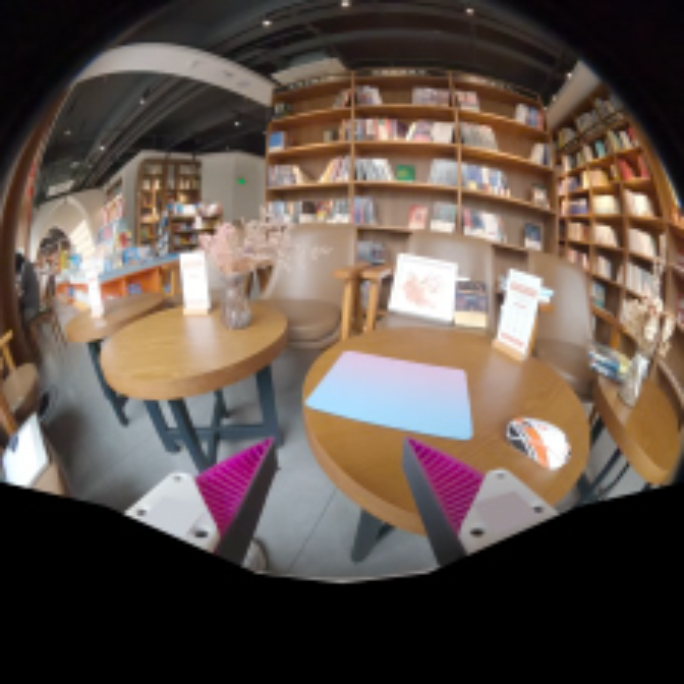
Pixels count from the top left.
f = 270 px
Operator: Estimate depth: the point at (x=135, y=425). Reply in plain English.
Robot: The camera is separated from the point at (x=135, y=425) by 94.4 centimetres.
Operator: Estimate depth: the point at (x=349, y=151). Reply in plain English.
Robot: The camera is separated from the point at (x=349, y=151) by 189.2 centimetres.
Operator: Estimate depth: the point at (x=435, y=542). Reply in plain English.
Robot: The camera is separated from the point at (x=435, y=542) by 7.7 centimetres.
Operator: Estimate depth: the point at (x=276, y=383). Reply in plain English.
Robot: The camera is separated from the point at (x=276, y=383) by 138.4 centimetres.
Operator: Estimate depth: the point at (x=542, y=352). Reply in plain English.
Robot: The camera is separated from the point at (x=542, y=352) by 83.0 centimetres.
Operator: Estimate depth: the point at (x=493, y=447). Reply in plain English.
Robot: The camera is separated from the point at (x=493, y=447) by 32.2 centimetres.
